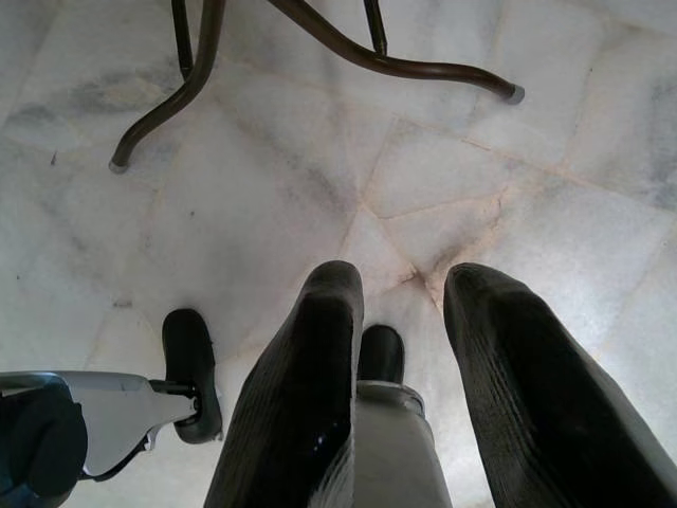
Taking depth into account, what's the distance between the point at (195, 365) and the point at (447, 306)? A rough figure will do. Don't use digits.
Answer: twenty-three inches
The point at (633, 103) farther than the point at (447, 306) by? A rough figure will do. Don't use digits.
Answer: twenty-one inches
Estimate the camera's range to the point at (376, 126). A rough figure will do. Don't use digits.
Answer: twenty-six inches
